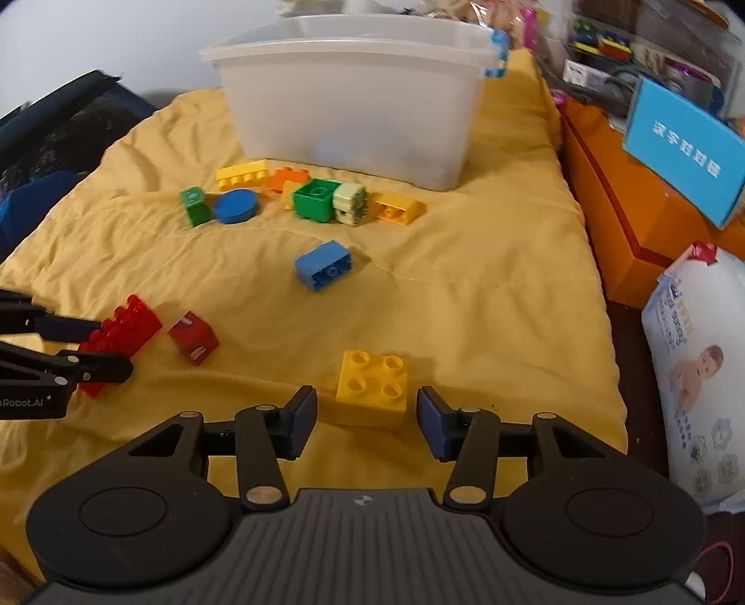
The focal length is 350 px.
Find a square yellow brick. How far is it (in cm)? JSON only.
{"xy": [372, 388], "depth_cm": 13.8}
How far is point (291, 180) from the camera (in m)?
0.275
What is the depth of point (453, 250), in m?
0.234
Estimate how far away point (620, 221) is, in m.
0.214
